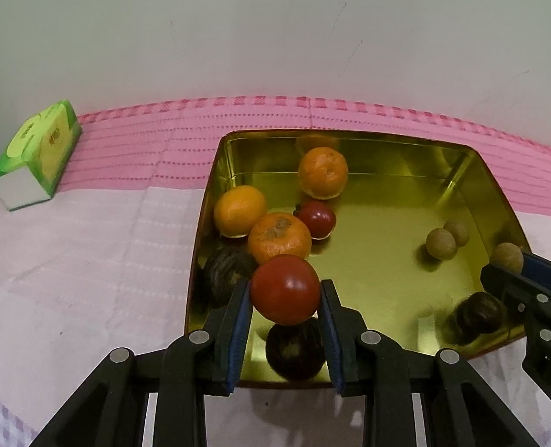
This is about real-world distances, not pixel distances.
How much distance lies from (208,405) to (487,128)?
47.0 centimetres

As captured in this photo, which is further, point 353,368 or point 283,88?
point 283,88

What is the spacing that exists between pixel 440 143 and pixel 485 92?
198 mm

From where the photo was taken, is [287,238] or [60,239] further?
[60,239]

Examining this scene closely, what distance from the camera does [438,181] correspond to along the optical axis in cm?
23.4

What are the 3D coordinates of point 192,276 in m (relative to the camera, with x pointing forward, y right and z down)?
(0.130, -0.042, 0.027)

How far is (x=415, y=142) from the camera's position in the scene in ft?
0.670

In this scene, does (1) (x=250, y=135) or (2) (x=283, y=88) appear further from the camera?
(2) (x=283, y=88)

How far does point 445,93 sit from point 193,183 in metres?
0.338

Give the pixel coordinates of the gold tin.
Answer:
(495, 179)

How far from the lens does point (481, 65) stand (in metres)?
0.231

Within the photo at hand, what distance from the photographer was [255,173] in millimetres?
236

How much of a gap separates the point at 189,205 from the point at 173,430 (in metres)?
0.195

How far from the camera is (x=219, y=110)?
29.9 centimetres

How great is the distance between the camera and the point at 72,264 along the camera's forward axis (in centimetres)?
18.6

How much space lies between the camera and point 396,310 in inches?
6.61

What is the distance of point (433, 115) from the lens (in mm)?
303

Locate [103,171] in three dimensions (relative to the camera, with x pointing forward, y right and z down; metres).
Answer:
(0.251, -0.193, -0.057)
